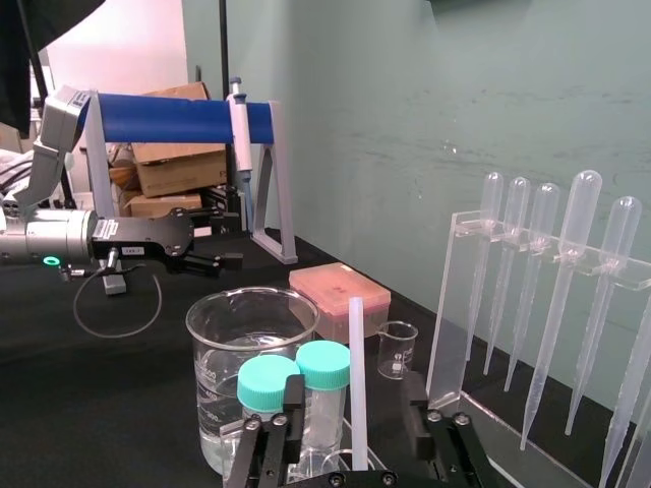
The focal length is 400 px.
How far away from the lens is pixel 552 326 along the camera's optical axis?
261 mm

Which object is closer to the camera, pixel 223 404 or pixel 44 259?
pixel 223 404

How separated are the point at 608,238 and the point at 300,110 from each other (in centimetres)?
124.4

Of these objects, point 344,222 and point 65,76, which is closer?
point 344,222

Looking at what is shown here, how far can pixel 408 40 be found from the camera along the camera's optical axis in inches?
35.08

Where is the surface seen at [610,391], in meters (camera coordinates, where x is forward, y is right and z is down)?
(0.619, 0.439, 0.221)

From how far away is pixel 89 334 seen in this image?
18.72 inches

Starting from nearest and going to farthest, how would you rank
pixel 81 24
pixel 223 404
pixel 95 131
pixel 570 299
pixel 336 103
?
pixel 223 404 → pixel 95 131 → pixel 570 299 → pixel 336 103 → pixel 81 24

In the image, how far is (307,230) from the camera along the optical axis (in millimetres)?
1424

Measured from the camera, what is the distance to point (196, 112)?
0.625 meters

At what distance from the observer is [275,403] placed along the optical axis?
0.206 meters

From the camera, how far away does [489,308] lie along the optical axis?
713 millimetres

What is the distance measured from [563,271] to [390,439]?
0.199m

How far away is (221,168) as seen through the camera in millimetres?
1965

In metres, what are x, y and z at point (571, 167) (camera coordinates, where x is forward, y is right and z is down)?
(0.630, 0.383, -0.132)

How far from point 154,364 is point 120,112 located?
1.211 feet

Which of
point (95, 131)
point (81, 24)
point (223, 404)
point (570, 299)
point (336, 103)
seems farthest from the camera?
point (81, 24)

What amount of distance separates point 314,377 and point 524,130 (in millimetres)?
642

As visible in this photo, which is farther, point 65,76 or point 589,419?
point 65,76

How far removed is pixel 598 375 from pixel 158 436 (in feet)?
2.110

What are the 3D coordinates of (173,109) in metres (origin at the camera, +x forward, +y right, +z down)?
(0.607, -0.238, -0.215)

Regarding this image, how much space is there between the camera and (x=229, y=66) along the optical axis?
1864 millimetres

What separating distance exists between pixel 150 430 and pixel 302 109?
1178 millimetres
